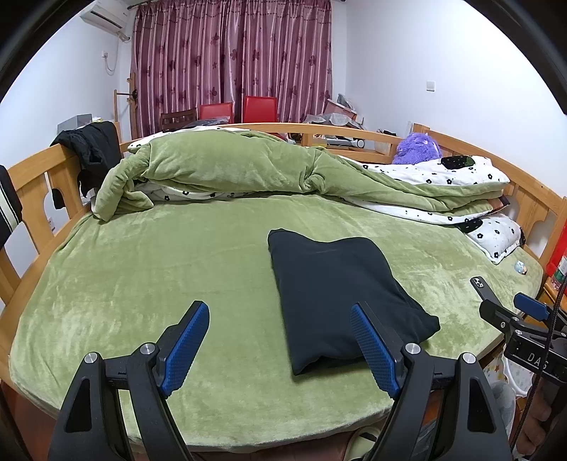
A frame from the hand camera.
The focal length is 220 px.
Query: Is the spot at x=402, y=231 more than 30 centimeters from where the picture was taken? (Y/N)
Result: Y
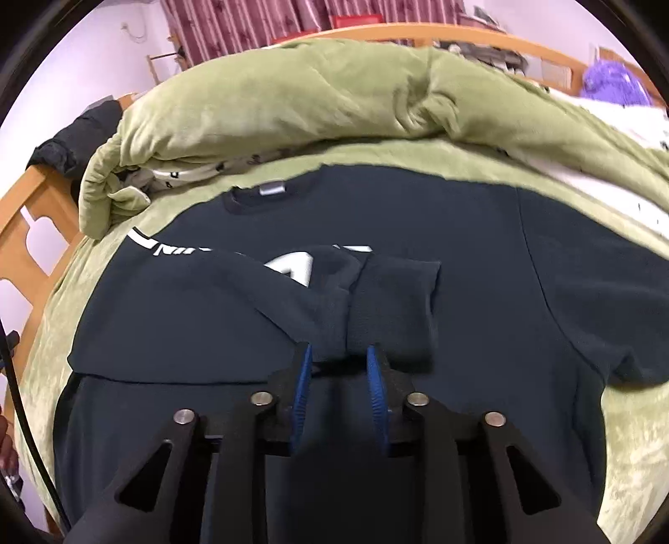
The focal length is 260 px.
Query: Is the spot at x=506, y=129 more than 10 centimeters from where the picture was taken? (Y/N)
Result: Y
